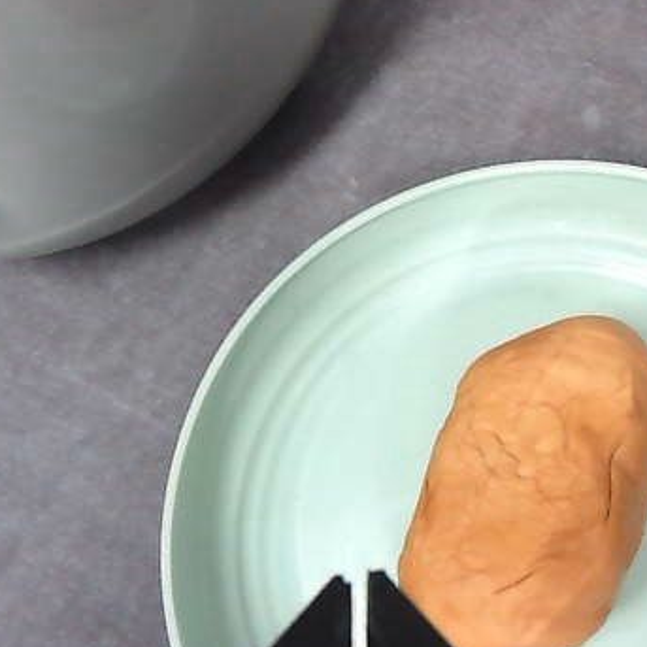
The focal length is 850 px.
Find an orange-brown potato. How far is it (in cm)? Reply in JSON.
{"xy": [555, 438], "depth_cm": 18.7}
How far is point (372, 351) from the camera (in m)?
0.260
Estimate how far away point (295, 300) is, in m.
0.254
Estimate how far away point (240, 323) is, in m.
0.251
